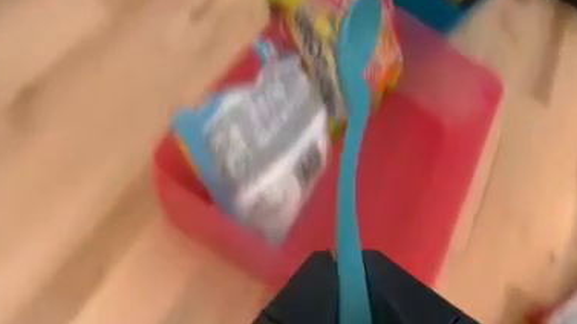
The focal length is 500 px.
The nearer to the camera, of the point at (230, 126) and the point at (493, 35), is the point at (230, 126).
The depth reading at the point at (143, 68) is 40.4 centimeters.
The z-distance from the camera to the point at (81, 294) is 30.3 centimeters.
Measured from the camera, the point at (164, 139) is 35.9 centimeters away.
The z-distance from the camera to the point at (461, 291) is 37.9 centimeters.
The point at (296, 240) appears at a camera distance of 35.8 centimeters.
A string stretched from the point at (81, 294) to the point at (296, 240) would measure 14.5 centimeters.
